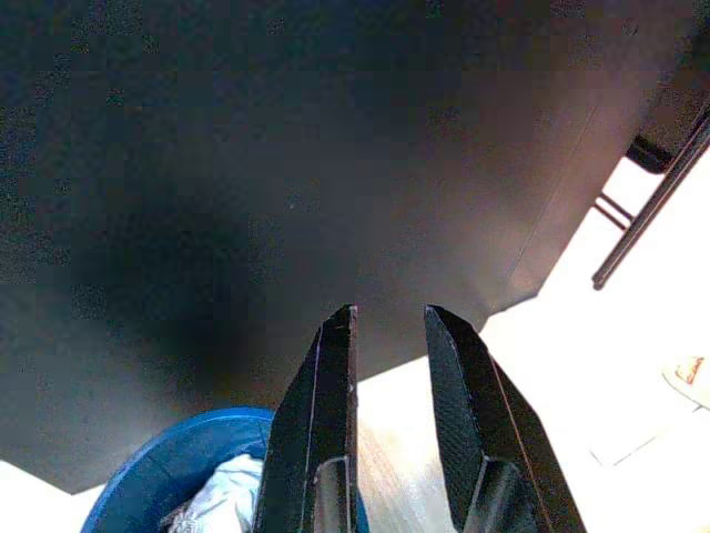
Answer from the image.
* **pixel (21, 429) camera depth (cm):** 51
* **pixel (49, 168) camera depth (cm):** 31
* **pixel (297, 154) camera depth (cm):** 39
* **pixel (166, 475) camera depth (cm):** 55
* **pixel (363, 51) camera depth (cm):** 35
